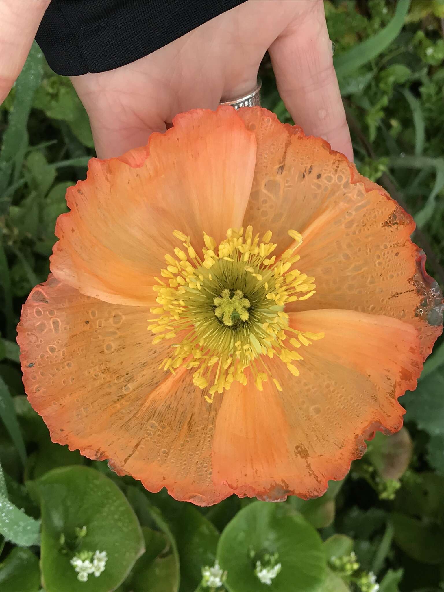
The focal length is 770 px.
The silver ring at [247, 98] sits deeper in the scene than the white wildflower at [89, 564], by 1.8 in.
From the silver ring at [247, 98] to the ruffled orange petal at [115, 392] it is 5.1 in.
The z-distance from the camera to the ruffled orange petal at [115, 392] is 9.6 in.
